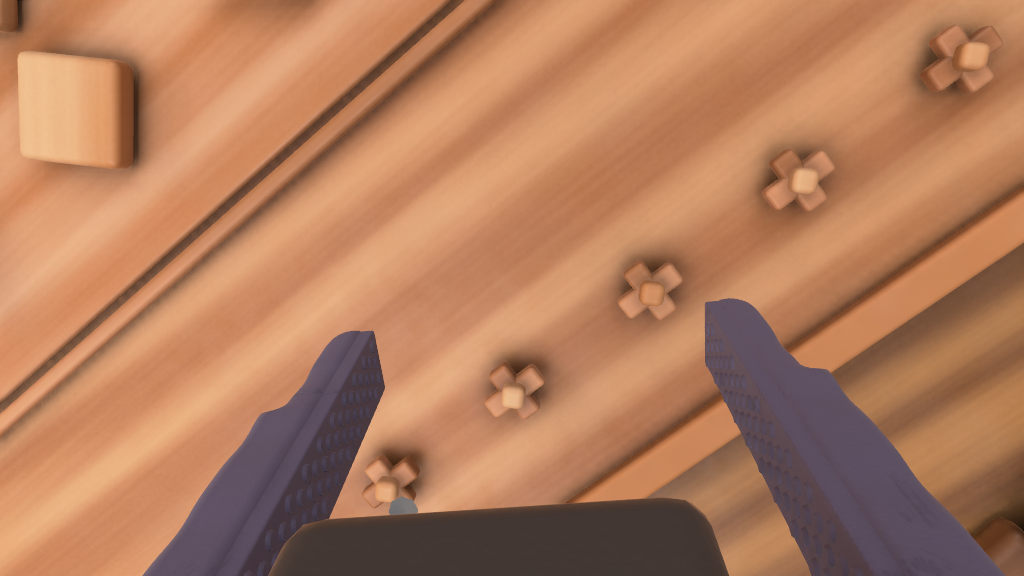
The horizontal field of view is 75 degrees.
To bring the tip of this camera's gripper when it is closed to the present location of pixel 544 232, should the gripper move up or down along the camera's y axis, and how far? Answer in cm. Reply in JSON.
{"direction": "up", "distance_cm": 3.9}

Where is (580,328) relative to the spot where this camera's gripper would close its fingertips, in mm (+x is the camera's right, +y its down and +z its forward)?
(24, 4, 131)

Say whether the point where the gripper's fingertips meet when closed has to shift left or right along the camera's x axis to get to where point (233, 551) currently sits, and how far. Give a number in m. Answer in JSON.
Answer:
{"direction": "left", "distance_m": 0.047}

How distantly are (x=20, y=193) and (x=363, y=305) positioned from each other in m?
0.163

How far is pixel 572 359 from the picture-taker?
30.1 centimetres

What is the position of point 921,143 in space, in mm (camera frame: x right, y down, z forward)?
(166, -59, 273)

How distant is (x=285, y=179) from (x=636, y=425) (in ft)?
0.622

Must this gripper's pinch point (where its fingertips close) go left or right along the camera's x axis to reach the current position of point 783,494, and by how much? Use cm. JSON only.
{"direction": "right", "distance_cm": 3.8}

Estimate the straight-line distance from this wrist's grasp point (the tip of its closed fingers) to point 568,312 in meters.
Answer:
0.131

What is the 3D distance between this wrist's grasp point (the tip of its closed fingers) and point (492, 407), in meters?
0.133

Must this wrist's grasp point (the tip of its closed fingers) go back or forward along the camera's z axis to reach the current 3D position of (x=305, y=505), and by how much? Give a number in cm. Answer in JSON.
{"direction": "back", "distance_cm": 5.2}

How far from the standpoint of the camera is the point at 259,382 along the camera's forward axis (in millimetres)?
316

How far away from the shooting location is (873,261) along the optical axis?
0.927 feet

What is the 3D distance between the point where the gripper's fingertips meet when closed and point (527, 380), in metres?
0.126

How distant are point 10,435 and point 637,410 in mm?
307

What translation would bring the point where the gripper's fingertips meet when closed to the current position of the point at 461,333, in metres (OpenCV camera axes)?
(-0.030, 0.006, 0.136)

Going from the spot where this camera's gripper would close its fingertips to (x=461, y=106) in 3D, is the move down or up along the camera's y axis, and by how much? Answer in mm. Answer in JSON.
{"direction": "up", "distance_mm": 92}

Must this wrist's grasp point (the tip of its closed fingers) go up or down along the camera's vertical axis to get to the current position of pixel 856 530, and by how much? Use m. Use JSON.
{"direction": "down", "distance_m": 0.017}

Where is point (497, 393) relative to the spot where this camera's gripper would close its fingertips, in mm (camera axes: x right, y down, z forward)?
(-13, 32, 126)

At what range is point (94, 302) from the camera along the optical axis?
1.019 feet
